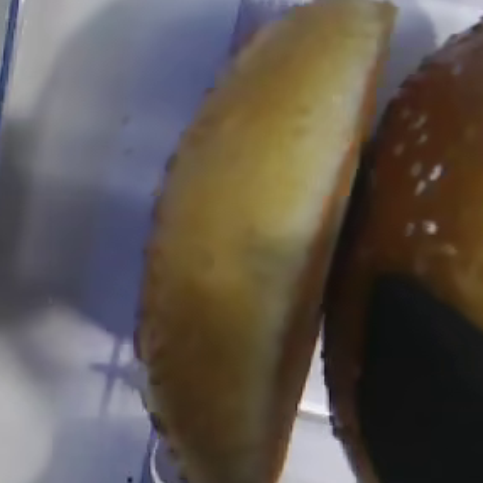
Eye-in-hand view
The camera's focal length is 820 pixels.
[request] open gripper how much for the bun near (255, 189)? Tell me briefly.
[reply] Looks like 1.0 in.
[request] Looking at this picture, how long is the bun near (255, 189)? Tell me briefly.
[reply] around 3.0 in
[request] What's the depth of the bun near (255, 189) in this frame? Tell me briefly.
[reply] 4.5 in or so.
